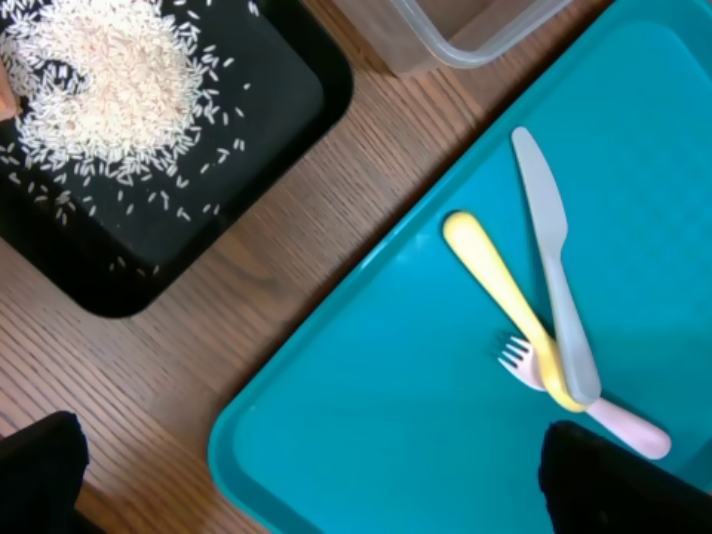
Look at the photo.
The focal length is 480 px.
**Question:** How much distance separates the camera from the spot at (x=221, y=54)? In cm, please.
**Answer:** Approximately 26.0 cm.

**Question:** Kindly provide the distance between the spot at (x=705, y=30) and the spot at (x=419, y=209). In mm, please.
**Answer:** Close to 196 mm.

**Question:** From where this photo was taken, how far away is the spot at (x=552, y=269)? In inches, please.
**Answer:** 12.5 in from the camera.

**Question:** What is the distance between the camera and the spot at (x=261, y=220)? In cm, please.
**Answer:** Around 28.5 cm.

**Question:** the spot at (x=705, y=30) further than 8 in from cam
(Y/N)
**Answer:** Y

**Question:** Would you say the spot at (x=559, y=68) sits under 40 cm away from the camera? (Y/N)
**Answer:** Y

